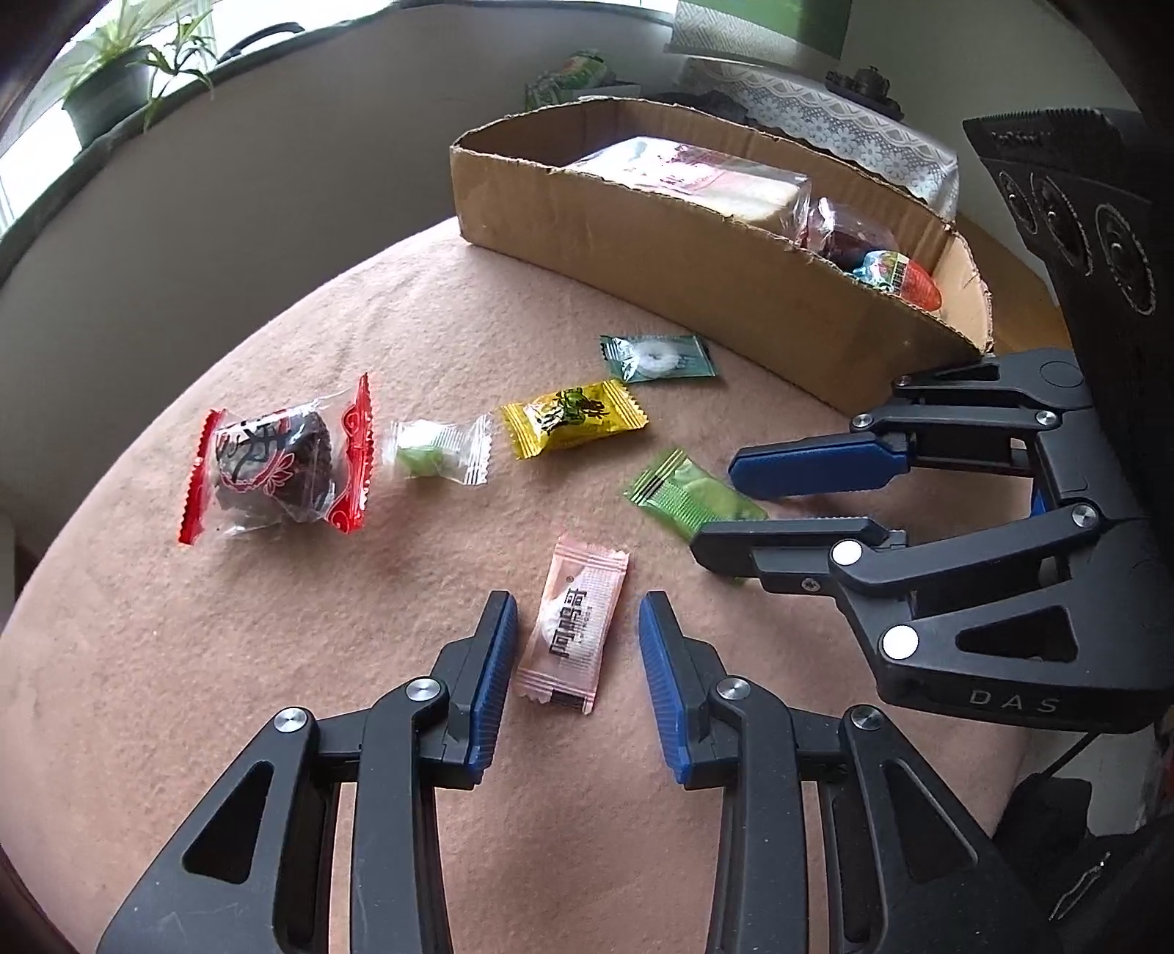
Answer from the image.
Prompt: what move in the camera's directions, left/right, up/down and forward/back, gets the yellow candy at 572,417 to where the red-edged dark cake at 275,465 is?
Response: Left: 9.2 centimetres, down: 1.6 centimetres, back: 3.1 centimetres.

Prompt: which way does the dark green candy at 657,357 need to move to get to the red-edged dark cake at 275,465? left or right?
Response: Left.

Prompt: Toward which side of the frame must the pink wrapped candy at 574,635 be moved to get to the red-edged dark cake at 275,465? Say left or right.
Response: Left.

